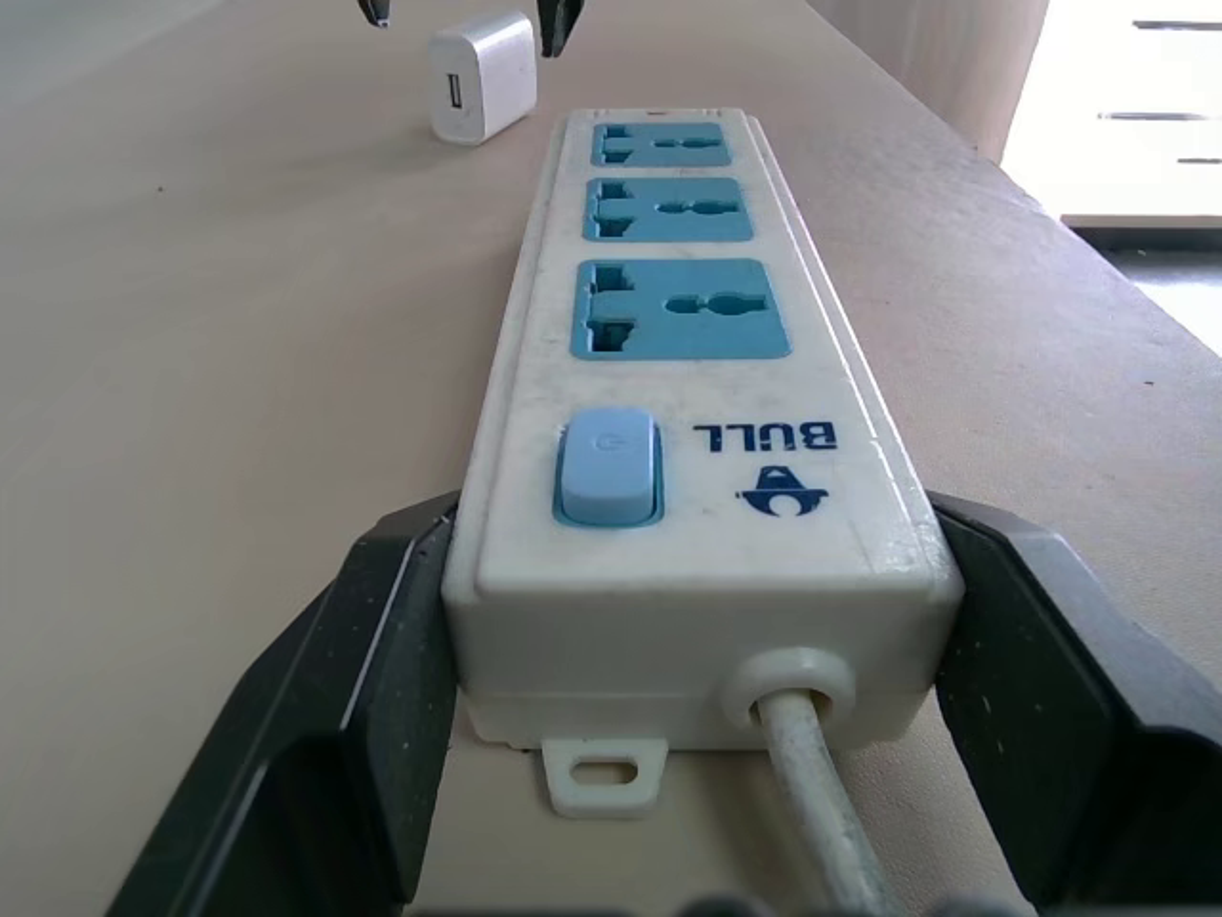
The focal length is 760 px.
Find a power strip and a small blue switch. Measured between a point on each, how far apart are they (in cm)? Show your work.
Power strip: pixel (697, 533), depth ≈ 8.4 cm
Small blue switch: pixel (608, 459), depth ≈ 8.8 cm
Difference across the image ≈ 1.3 cm
Depth difference = 8.8 - 8.4 = 0.4 cm
Straight-line distance = √(difference across the image² + depth difference²) = √(1.3² + 0.4²) = 1.4 cm
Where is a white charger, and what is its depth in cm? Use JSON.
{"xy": [482, 58], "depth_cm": 24.2}
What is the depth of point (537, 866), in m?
0.087
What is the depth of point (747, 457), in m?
0.093
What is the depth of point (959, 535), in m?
0.082
